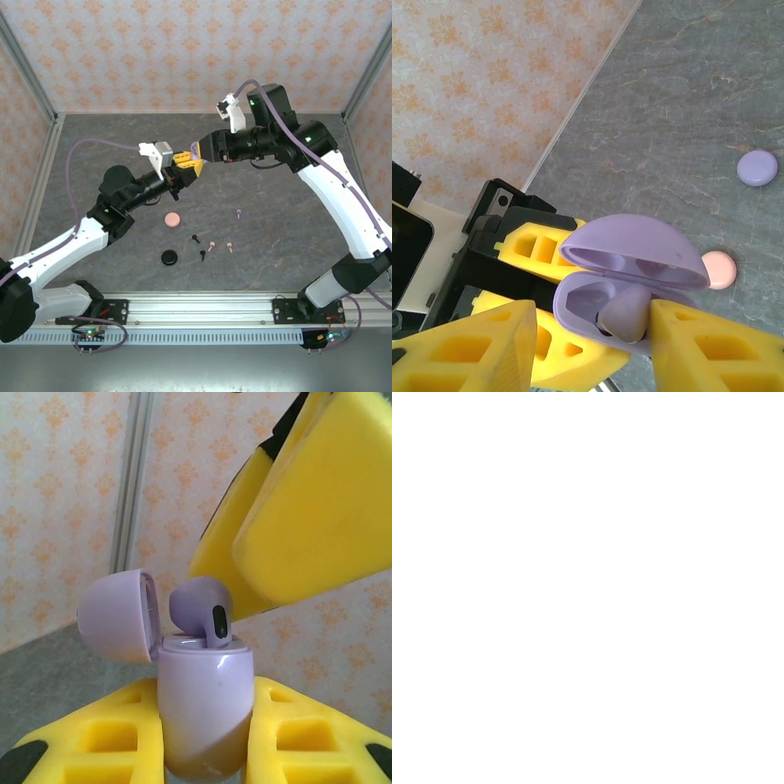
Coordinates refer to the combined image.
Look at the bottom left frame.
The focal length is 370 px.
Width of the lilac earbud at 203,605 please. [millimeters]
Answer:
14 millimeters
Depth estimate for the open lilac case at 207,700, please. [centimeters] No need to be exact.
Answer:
7 centimeters
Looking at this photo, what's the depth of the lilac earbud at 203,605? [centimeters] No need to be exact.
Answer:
8 centimeters
